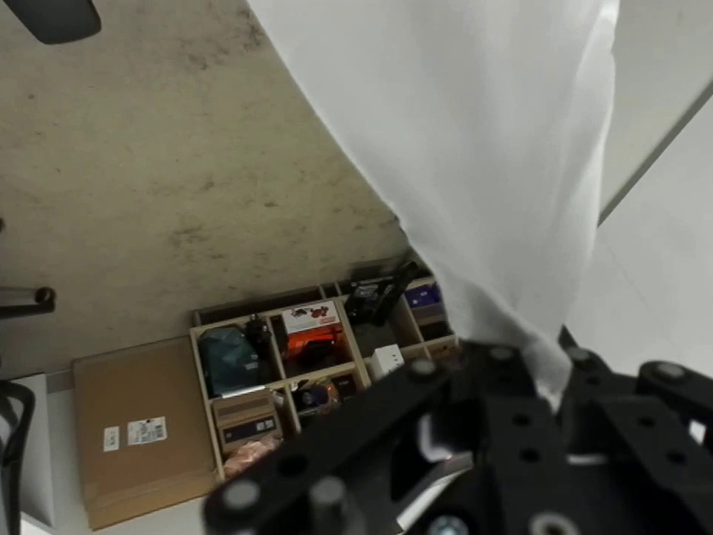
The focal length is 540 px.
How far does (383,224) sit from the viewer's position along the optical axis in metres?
2.988

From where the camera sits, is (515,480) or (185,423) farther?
(185,423)

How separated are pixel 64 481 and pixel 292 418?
1.091 meters

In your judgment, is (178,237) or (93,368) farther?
(93,368)

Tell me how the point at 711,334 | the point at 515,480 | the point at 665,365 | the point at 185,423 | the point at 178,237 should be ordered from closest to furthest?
the point at 515,480, the point at 665,365, the point at 711,334, the point at 178,237, the point at 185,423

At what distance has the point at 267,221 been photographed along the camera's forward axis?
8.476 ft

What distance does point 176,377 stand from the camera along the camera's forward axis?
3.109 m

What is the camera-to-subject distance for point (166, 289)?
9.233ft

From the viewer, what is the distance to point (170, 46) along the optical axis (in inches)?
65.03

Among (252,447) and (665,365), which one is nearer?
(665,365)

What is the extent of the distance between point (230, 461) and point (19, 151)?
67.39 inches

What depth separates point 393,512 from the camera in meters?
0.112

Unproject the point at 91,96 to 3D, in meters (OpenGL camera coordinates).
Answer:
(-0.792, 0.514, -1.719)

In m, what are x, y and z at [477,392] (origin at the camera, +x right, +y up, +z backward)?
(0.026, -0.027, -0.117)

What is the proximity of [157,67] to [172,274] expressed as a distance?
4.064ft

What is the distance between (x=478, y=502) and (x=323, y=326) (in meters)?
3.281

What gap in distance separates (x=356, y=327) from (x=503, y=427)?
3.527m

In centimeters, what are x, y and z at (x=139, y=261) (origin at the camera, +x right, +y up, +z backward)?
(-96.7, 2.5, -253.6)

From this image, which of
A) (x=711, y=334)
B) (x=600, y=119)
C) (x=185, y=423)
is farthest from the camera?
(x=185, y=423)

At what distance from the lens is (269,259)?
2.901 m

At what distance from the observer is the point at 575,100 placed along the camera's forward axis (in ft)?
0.475

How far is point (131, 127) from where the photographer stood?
1866mm

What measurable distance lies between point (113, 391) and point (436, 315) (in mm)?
1965
